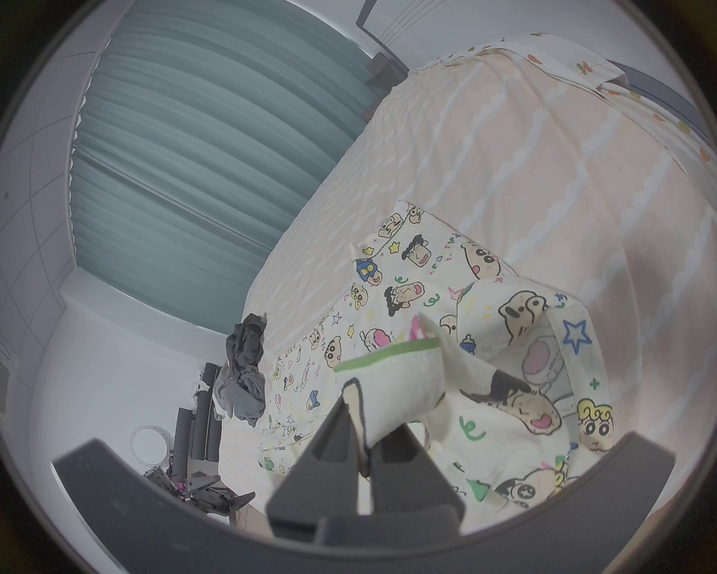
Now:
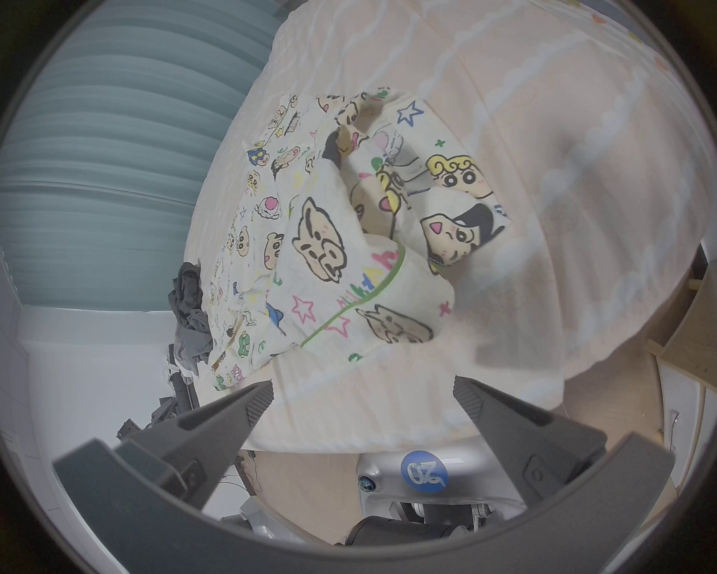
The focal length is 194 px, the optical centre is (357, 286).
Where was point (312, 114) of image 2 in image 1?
[455, 266]
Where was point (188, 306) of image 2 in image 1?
[245, 360]
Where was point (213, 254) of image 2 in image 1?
[287, 326]
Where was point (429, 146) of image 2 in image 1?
[585, 384]
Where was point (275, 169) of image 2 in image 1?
[392, 303]
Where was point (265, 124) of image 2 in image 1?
[370, 222]
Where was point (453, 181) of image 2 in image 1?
[591, 429]
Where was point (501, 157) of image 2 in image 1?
[631, 412]
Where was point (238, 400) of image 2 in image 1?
on the gripper
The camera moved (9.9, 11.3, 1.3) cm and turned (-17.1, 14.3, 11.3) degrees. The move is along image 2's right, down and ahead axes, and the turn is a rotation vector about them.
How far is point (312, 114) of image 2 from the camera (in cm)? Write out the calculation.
In image 1: (455, 266)
Lens distortion: too large to triangulate
Depth by eye ≈ 18.3 cm
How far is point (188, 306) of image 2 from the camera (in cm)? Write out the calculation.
In image 1: (245, 360)
Lens distortion: too large to triangulate
Depth by eye ≈ 56.5 cm
